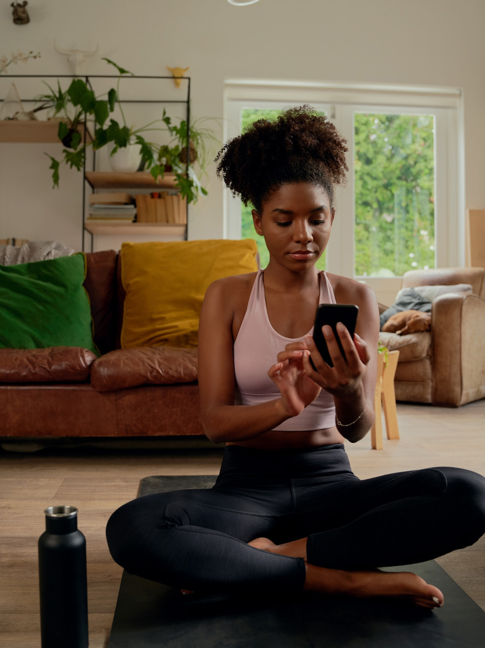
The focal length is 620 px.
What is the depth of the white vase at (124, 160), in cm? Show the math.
Opposite edges: (108, 158), (140, 158)
Actual size ≈ 21.2 cm
Size in pixels = 140 - 108 = 32 px
Depth = focal length × actual size / size in pixels = 620 × 21.2 / 32 = 410.8 cm
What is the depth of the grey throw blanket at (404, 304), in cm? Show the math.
Opposite edges: (380, 319), (431, 301)
Actual size ≈ 34.4 cm
Size in pixels = √((431 - 380)² + (319 - 301)²) = 54 px
Depth = focal length × actual size / size in pixels = 620 × 34.4 / 54 = 395.0 cm
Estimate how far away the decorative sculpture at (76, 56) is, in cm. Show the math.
Opposite edges: (54, 47), (98, 47)
Actual size ≈ 30.8 cm
Size in pixels = 98 - 54 = 44 px
Depth = focal length × actual size / size in pixels = 620 × 30.8 / 44 = 434.0 cm
